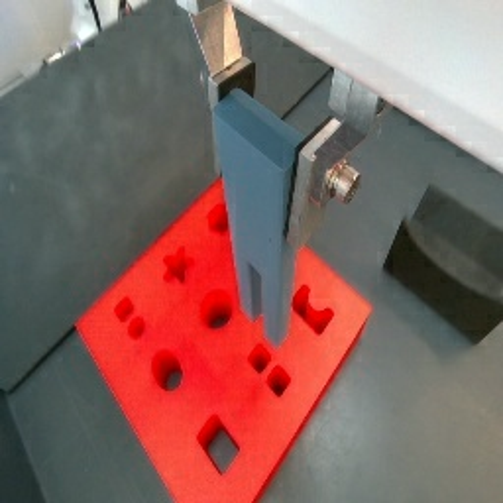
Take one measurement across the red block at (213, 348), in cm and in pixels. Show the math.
Physical size: about 22.7 cm
Opposite edges: (129, 272), (299, 426)
Apparent size = sqrt((299 - 129)^2 + (426 - 272)^2) = 229 px
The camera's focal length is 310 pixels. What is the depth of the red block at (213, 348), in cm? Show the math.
Depth = focal length * physical size / apparent size = 310 * 22.7 / 229 = 30.7 cm
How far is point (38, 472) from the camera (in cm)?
32.3
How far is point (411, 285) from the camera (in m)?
0.374
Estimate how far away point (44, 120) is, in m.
0.363
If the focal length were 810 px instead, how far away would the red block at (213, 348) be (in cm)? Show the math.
Depth = focal length * physical size / apparent size = 810 * 22.7 / 229 = 80.3 cm
